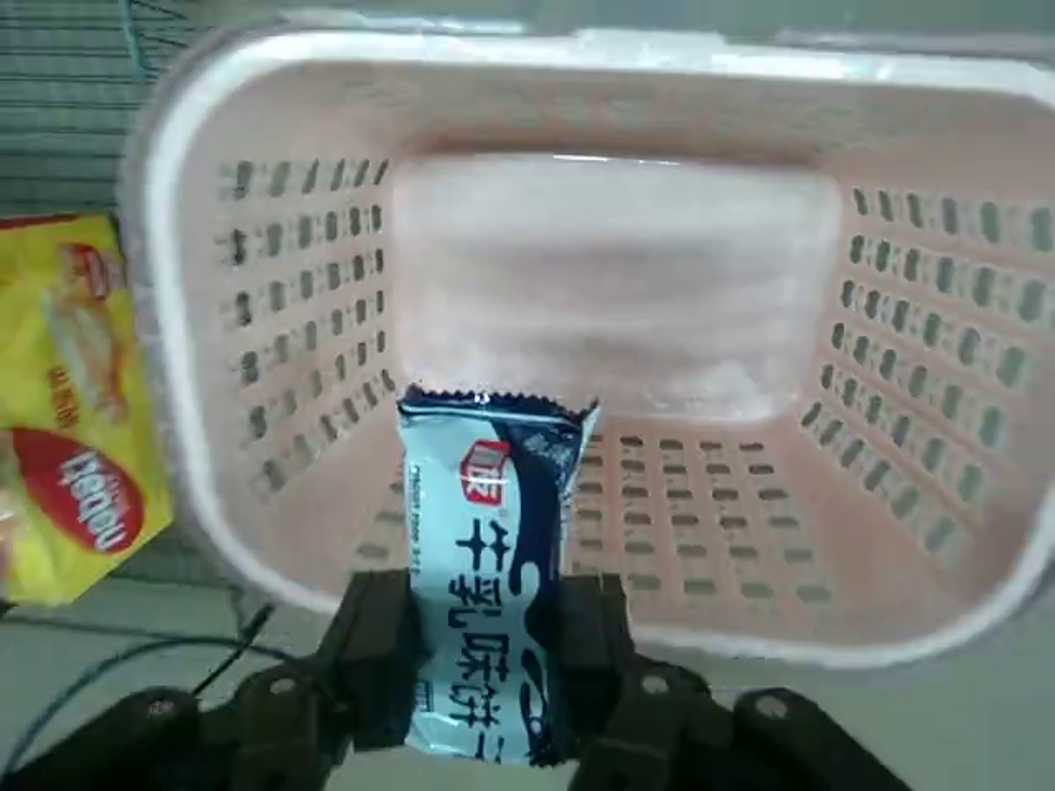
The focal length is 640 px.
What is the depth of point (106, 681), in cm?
47.8
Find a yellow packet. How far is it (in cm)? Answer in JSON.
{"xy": [71, 414], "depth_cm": 34.2}
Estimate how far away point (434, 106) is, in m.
0.241
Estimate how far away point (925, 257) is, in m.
0.257
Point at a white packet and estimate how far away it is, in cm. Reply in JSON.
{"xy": [482, 569], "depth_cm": 11.8}
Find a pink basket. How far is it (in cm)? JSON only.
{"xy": [775, 414], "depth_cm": 36.0}
